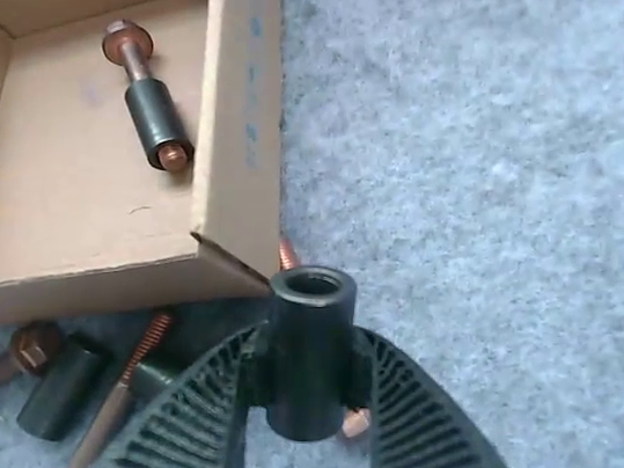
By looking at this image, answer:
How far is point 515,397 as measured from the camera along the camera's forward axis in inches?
6.13

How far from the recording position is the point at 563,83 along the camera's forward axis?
181 mm

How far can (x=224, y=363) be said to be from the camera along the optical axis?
0.352 feet

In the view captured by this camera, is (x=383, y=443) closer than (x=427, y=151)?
Yes

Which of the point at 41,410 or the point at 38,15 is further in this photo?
the point at 38,15

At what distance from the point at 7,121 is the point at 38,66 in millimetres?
31

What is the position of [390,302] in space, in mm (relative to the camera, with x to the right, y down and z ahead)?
(27, 24, 176)

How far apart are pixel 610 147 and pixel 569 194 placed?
0.069ft

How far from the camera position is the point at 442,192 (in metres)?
0.182

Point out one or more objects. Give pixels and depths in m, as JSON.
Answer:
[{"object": "box", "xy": [239, 134], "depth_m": 0.168}]

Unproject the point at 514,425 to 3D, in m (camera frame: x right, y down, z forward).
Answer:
(0.061, 0.058, 0.153)

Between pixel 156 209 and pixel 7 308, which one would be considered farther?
pixel 156 209

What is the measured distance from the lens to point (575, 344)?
0.155 metres

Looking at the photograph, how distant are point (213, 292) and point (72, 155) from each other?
0.349 ft

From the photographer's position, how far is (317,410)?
4.32 inches

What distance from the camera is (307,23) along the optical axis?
224mm

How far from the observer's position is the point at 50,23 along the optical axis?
269 mm

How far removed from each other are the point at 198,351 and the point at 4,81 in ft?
0.582
